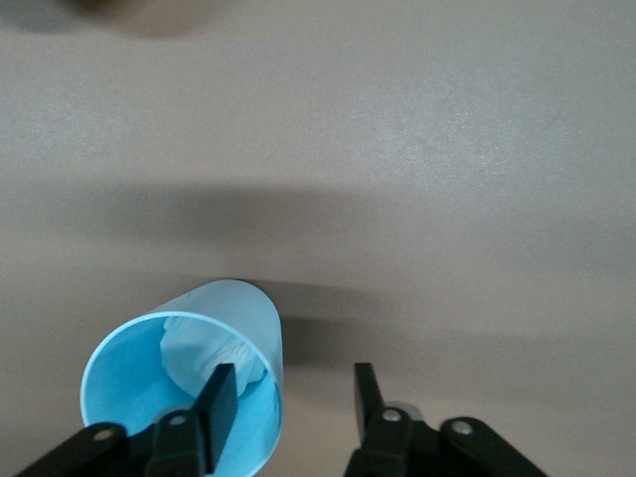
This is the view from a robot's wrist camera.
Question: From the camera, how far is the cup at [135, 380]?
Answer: 17.8 cm, roughly.

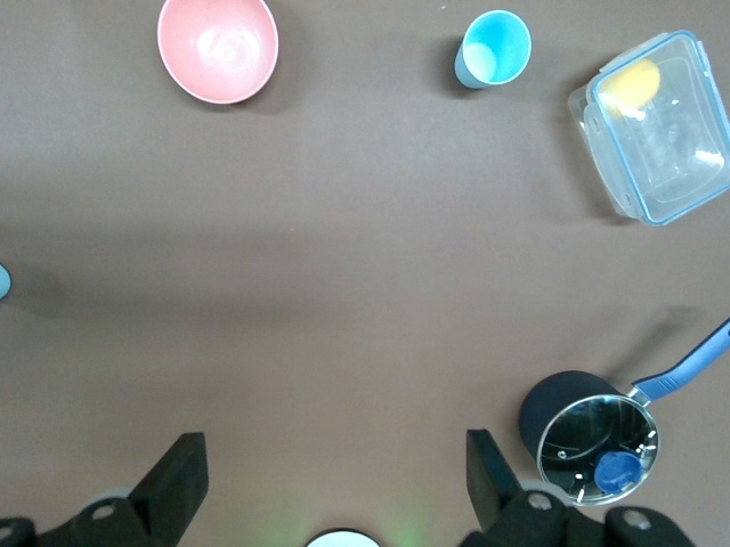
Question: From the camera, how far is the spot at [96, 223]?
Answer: 58.1 cm, roughly.

